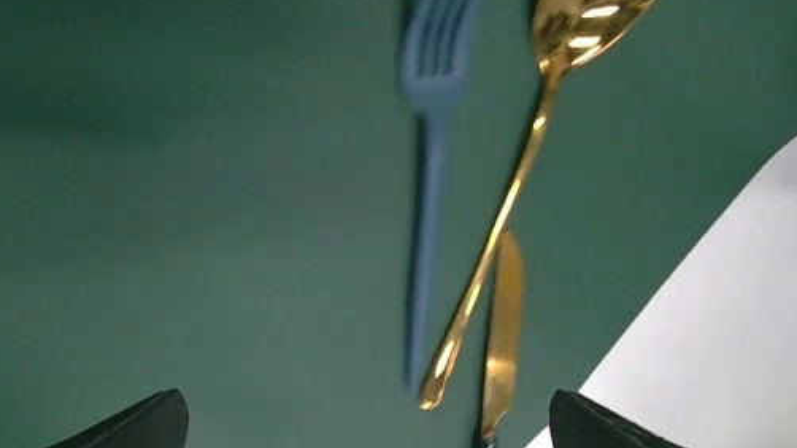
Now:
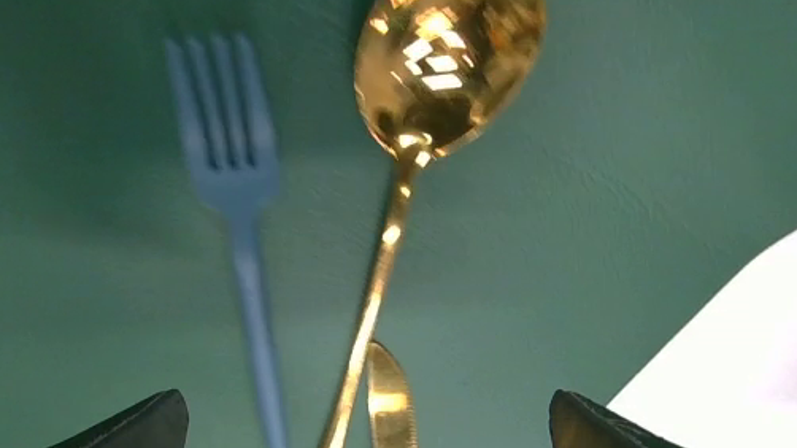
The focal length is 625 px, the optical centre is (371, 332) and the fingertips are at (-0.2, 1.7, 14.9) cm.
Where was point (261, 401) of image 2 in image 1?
[413, 287]
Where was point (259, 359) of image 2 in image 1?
[422, 246]
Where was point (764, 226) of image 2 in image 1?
[781, 129]
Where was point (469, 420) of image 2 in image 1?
[561, 302]
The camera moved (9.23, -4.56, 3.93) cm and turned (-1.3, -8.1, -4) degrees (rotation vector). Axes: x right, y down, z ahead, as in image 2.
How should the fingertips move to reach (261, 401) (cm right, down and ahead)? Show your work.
Same point in image 1: (413, 287)
Lens distortion: small
Without the rotation = (413, 287) rotated by (1.3, 8.1, 4) degrees = (507, 278)
Disparity in x = 507 − 261 = 246 px
Pixels from centre = 507 − 371 = 136 px
Depth = (focal length × move right − pixels from centre × move ahead) / disparity = (625 × 9.23 − 136 × 3.93) / 246 = (5768.75 − 534.48) / 246 = 5234.27 / 246 = 21.3 cm
Right of the camera = (x − centre x) × depth / focal length = (261 − 371) × 21.3 / 625 = -3.7 cm
Down from the camera = (y − centre y) × depth / focal length = (401 − 332) × 21.3 / 625 = 2.4 cm
Offset = (right, down, depth) − fingertips = (-3.7, 2.4, 21.3) − (-0.2, 1.7, 14.9) = (-3.5, 0.7, 6.4) cm
Between the fingers? no
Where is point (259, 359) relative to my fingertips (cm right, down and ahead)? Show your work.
Same point in image 1: (422, 246)
Lens distortion: small
Without the rotation = (422, 246) rotated by (1.3, 8.1, 4) degrees = (519, 236)
Disparity in x = 519 − 259 = 260 px
Pixels from centre = 519 − 371 = 148 px
Depth = (focal length × move right − pixels from centre × move ahead) / disparity = (625 × 9.23 − 148 × 3.93) / 260 = (5768.75 − 581.64) / 260 = 5187.11 / 260 = 20.0 cm
Right of the camera = (x − centre x) × depth / focal length = (259 − 371) × 20.0 / 625 = -3.6 cm
Down from the camera = (y − centre y) × depth / focal length = (359 − 332) × 20.0 / 625 = 0.9 cm
Offset = (right, down, depth) − fingertips = (-3.6, 0.9, 20.0) − (-0.2, 1.7, 14.9) = (-3.4, -0.8, 5.1) cm
Between the fingers? no
